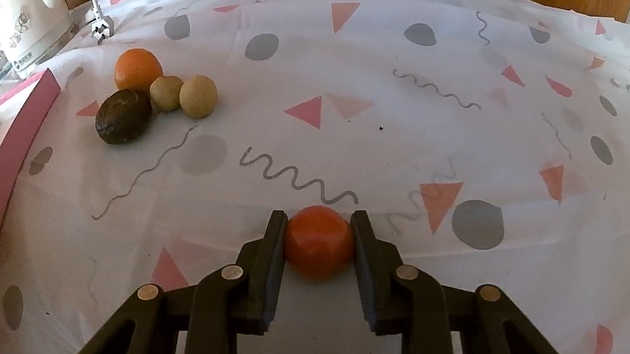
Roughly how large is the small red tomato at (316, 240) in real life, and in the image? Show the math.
Actual size ≈ 2.8 cm
Edges: (292, 217), (344, 268)
Apparent size = √((344 − 292)² + (268 − 217)²) = 73 px
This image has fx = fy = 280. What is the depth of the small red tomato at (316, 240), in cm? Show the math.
Depth = focal length × actual size / apparent size = 280 × 2.8 / 73 = 10.7 cm
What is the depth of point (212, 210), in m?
0.13
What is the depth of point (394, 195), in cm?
13.3
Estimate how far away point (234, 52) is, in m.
0.22
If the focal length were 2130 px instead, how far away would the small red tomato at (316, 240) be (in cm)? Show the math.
Depth = focal length × actual size / apparent size = 2130 × 2.8 / 73 = 81.7 cm
